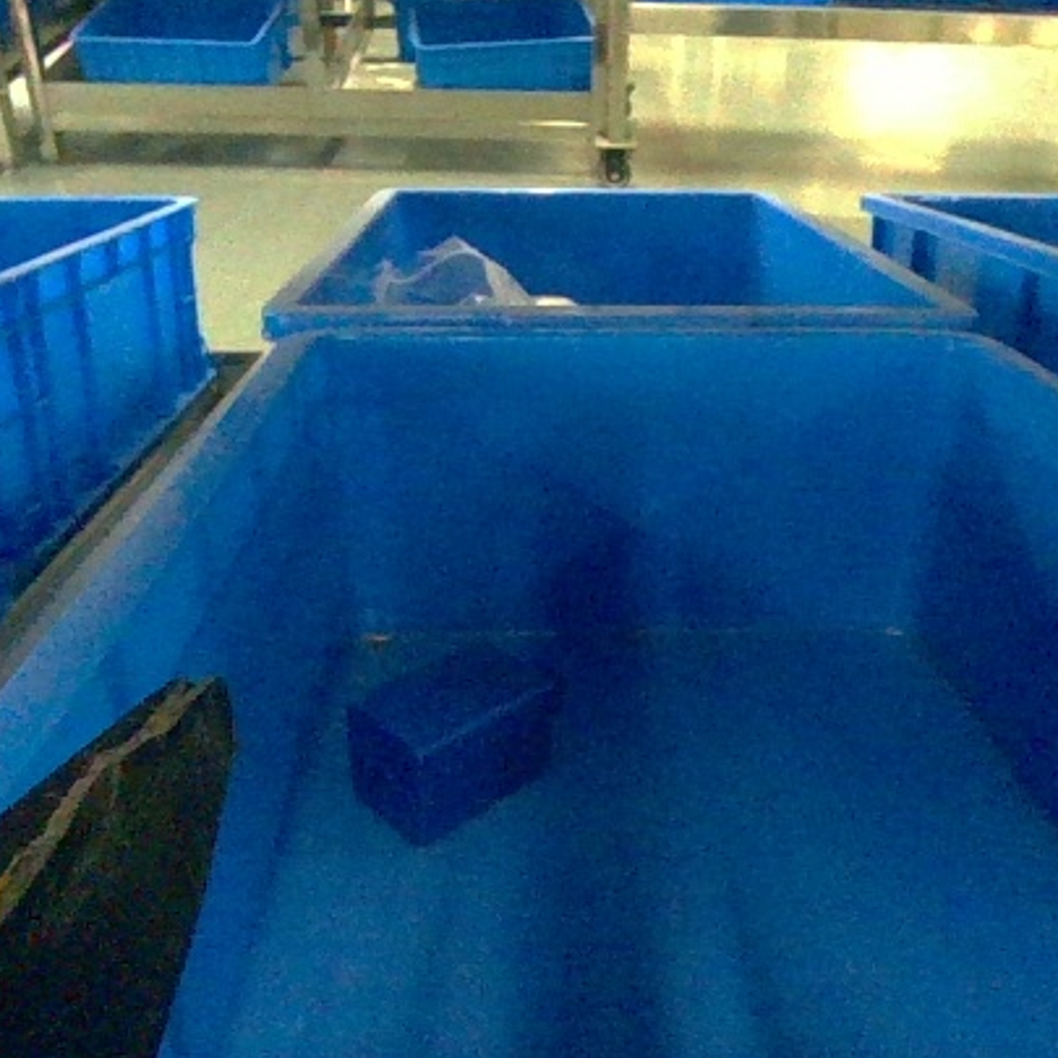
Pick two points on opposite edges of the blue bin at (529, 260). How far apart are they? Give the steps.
Real span ≈ 34.3 cm
Opposite edges: (308, 265), (872, 254)
Apparent span = sqrt((872 - 308)^2 + (265 - 254)^2) = 564 px
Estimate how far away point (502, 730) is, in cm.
39.9
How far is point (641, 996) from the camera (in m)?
0.341
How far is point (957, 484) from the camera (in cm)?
47.3
